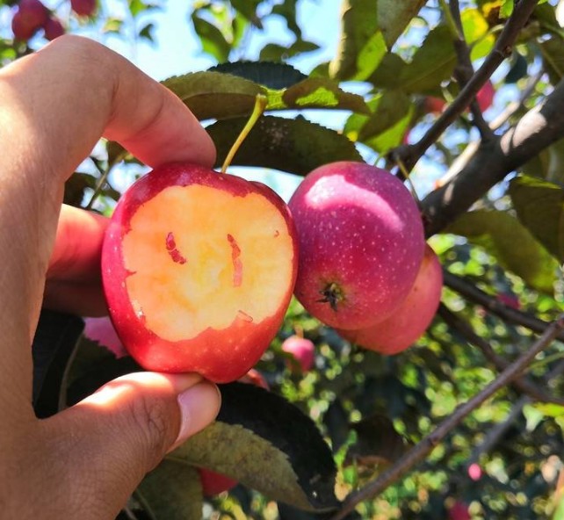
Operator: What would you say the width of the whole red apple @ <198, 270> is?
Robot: 5.3 centimetres.
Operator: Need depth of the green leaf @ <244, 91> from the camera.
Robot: 28.7 centimetres.
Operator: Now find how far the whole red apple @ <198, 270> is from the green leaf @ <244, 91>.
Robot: 5.4 centimetres.
